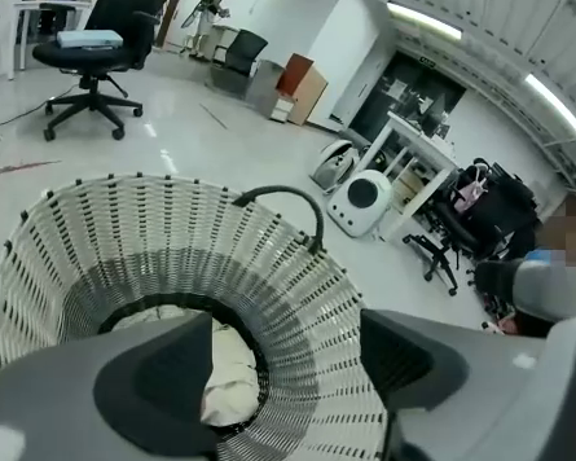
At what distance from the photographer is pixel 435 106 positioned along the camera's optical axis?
1.257m

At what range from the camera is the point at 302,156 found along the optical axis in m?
1.930

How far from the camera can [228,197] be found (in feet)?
0.914

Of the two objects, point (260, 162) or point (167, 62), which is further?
point (167, 62)

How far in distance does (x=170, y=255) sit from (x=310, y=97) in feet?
10.859

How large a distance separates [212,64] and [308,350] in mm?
3577

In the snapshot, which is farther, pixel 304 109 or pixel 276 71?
pixel 304 109

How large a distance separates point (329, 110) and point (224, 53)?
2294mm

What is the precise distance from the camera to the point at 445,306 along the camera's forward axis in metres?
1.212

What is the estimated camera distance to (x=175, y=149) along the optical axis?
0.985 metres

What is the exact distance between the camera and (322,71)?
104.02 inches

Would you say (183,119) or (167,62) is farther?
(167,62)

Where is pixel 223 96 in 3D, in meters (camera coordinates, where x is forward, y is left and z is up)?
(2.357, 0.931, 1.911)

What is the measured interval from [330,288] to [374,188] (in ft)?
3.054

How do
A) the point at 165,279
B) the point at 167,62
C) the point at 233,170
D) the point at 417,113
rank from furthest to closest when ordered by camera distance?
the point at 167,62
the point at 417,113
the point at 233,170
the point at 165,279

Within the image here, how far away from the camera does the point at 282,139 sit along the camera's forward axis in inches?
80.74

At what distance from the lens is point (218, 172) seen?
103.1 centimetres

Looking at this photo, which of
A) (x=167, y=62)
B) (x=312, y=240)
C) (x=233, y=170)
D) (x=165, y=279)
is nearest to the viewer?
(x=312, y=240)

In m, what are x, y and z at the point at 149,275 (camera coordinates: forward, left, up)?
(0.324, 0.263, -0.088)

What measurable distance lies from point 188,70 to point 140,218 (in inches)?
132.20

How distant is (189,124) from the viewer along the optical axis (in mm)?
1288

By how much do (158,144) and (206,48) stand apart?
3488mm

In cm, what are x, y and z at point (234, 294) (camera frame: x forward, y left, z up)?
(41.2, 11.6, -14.1)
